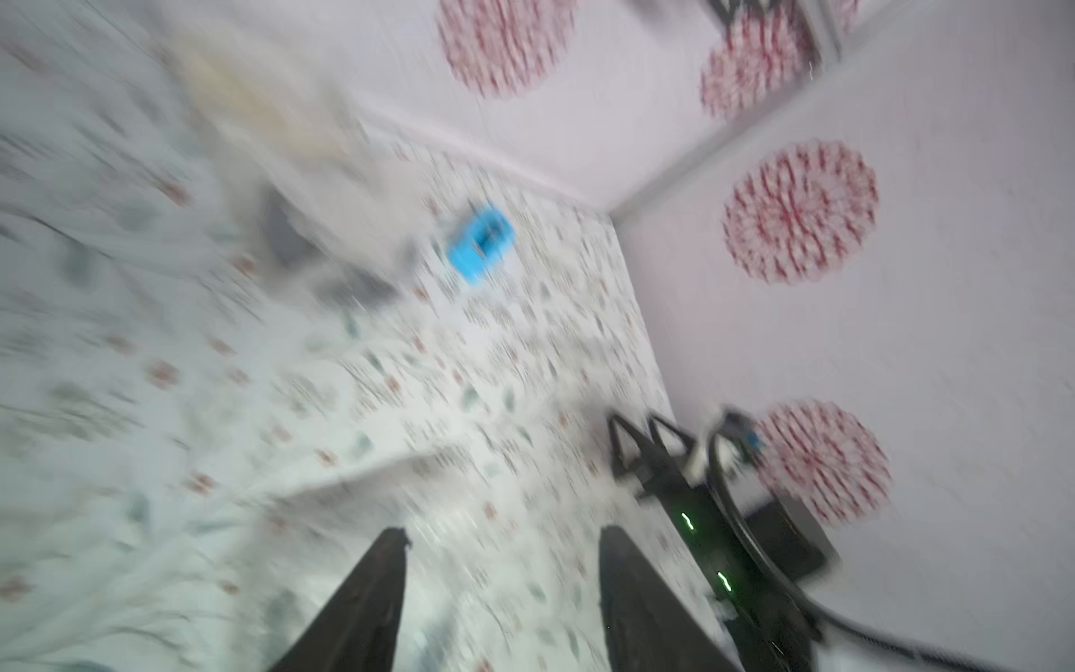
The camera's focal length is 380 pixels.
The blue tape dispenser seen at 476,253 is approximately 5.7 centimeters in width.
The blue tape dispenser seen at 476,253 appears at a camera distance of 47.3 centimeters.
